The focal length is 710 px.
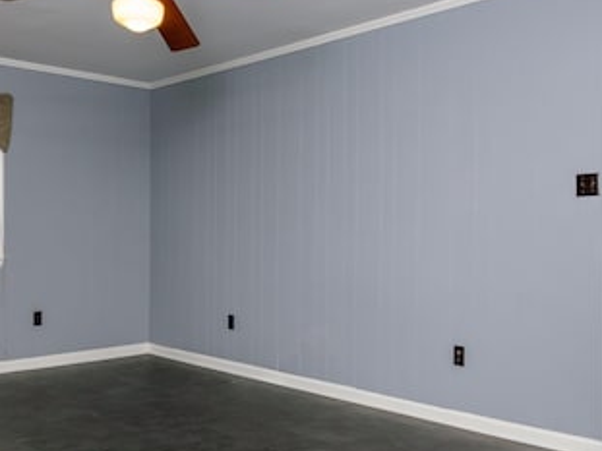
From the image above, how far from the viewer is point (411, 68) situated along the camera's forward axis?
4508 mm

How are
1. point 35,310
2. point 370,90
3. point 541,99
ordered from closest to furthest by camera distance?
1. point 541,99
2. point 370,90
3. point 35,310

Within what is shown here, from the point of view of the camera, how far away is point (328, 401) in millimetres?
4792

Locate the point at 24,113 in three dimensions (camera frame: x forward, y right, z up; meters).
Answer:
(5.73, -2.28, 0.92)

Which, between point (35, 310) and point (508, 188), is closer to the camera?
point (508, 188)

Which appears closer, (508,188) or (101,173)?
(508,188)

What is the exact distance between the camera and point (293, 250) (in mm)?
5263

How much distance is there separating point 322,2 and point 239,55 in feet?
4.50

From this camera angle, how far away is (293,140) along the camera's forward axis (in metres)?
5.27

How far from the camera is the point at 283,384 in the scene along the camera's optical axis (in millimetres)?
5253

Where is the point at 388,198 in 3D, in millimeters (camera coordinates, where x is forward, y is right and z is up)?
(4620, 557, 173)

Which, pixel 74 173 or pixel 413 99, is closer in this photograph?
pixel 413 99

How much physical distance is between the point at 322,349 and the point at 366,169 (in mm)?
1309

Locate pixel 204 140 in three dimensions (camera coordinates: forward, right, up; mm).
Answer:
(6044, -833, 727)

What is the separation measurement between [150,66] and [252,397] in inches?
113

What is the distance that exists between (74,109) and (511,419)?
14.1ft

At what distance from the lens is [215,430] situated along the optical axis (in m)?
4.01

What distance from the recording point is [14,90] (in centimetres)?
568

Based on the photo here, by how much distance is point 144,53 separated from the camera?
17.8 feet

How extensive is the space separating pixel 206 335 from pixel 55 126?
219 cm

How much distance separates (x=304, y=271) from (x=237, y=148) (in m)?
1.24

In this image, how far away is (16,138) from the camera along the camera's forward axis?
5.68m

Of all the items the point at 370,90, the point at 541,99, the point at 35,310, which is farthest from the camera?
the point at 35,310
